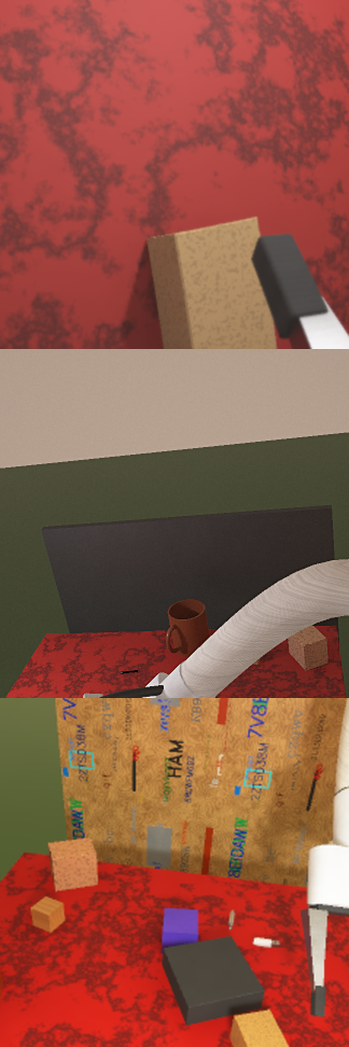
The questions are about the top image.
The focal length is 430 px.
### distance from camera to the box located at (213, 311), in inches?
7.5in

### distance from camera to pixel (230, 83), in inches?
10.5in

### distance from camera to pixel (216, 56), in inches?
10.5in

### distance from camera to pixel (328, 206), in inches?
10.9in

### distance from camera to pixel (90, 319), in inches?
8.2in

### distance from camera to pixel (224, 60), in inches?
10.6in

